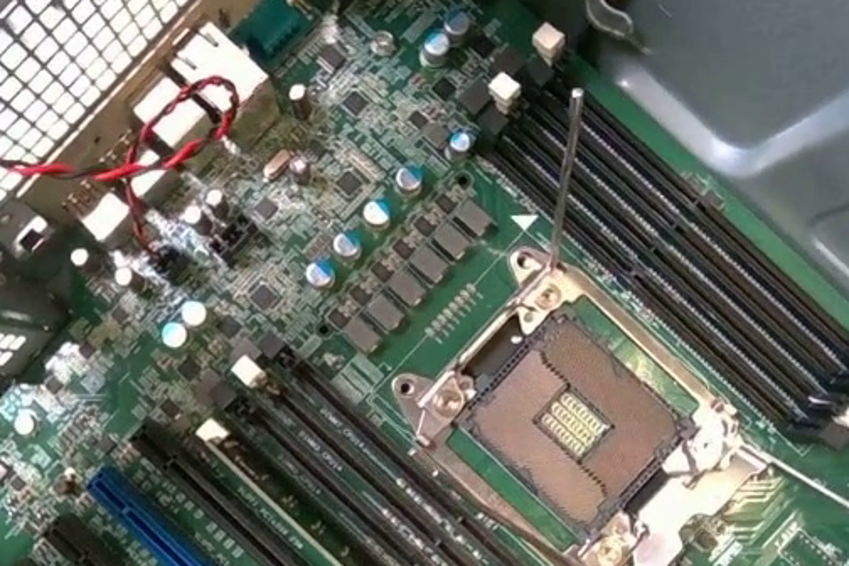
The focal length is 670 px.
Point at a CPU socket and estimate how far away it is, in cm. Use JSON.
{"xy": [568, 420], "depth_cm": 21.5}
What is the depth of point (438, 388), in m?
0.210
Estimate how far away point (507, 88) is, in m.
0.197
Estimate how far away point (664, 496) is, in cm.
20.7
